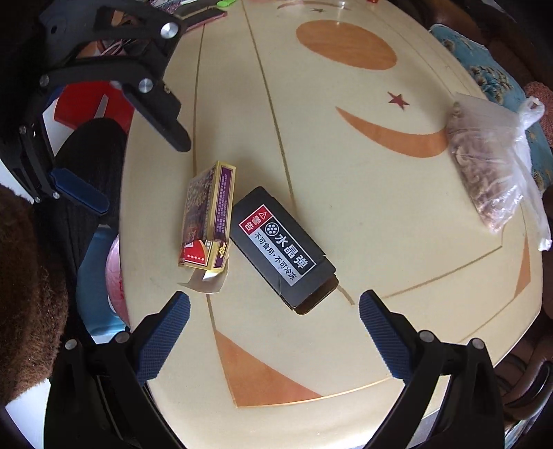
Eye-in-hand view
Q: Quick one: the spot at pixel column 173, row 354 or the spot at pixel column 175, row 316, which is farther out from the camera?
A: the spot at pixel column 173, row 354
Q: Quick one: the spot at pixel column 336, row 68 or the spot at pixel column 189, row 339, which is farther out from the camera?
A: the spot at pixel column 336, row 68
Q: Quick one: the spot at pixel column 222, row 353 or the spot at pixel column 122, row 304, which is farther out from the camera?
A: the spot at pixel column 122, row 304
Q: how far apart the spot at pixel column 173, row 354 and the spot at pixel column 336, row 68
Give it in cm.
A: Roughly 43.7 cm.
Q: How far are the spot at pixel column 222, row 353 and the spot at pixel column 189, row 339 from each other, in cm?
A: Roughly 3.8 cm.
